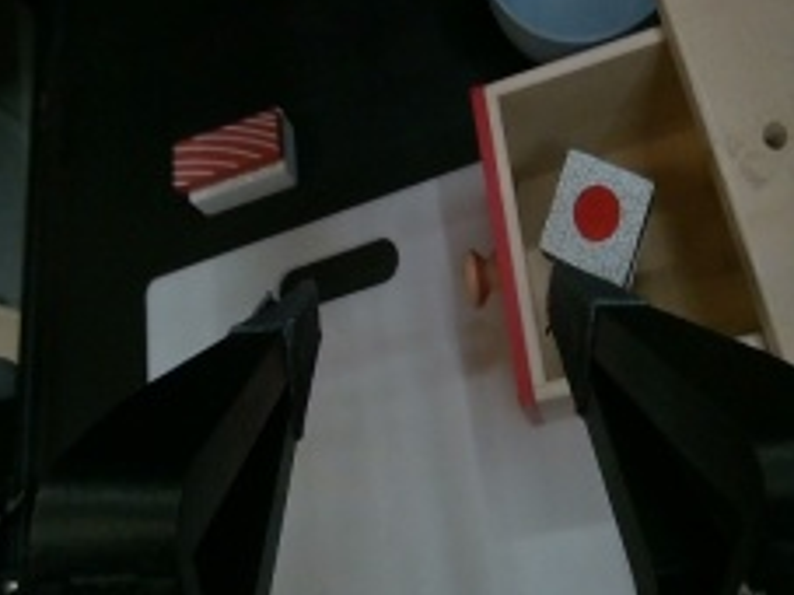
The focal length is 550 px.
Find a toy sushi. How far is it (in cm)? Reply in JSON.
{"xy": [592, 208], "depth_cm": 25.0}
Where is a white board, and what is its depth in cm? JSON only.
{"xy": [344, 474], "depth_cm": 33.5}
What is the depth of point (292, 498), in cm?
33.8
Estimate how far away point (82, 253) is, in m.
0.425
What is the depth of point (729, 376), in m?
0.086
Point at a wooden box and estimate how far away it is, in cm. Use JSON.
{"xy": [771, 68], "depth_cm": 23.0}
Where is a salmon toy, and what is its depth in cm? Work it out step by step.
Position in the image: (232, 152)
Opposite edges: (173, 187), (291, 144)
Size in the image = sqrt((291 - 173)**2 + (187 - 144)**2) = 126 px
Physical size ~ 8.8 cm
Depth = focal length * physical size / size in the image = 550 * 8.8 / 126 = 38.4 cm
